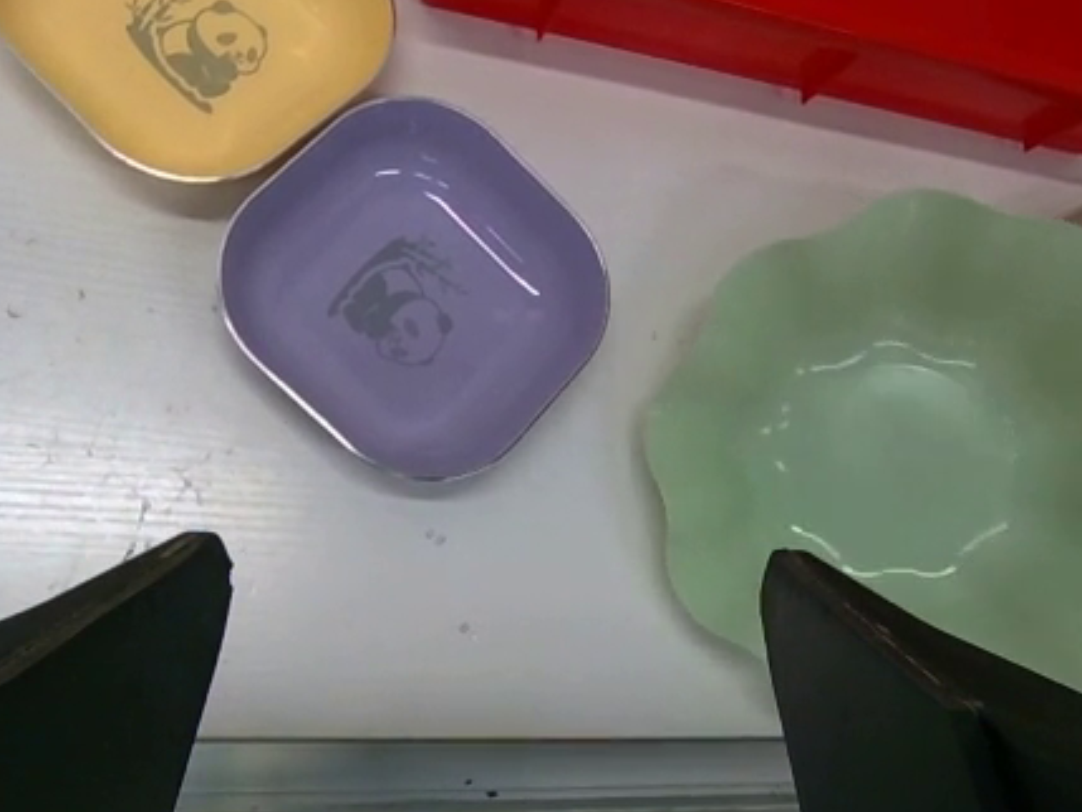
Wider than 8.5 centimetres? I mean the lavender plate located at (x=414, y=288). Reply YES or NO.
YES

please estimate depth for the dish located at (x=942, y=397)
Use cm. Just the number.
48.8

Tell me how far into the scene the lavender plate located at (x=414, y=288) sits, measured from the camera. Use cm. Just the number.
43.5

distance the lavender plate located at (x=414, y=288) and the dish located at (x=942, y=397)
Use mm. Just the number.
263

